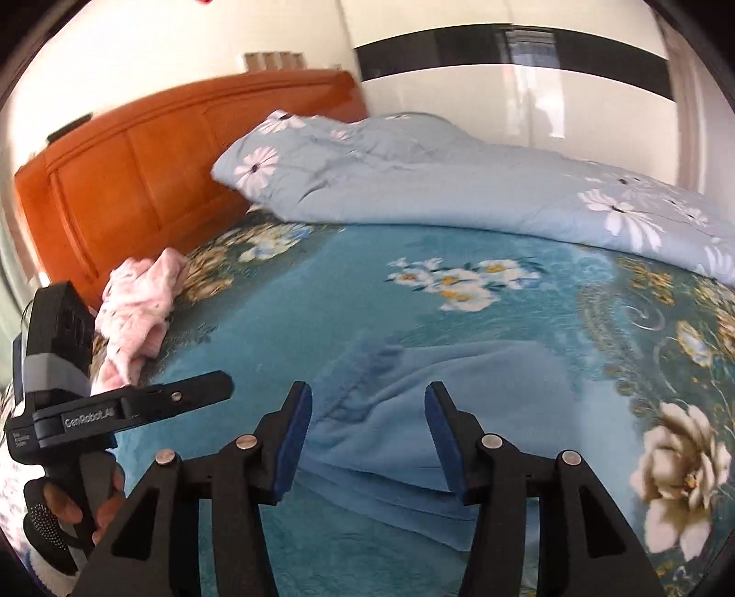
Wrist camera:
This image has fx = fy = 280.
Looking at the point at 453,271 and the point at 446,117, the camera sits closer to the point at 453,271.
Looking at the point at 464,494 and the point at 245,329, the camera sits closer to the point at 464,494.
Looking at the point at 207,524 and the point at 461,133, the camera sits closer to the point at 207,524.
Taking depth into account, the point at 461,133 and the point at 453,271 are 1208 mm apart.
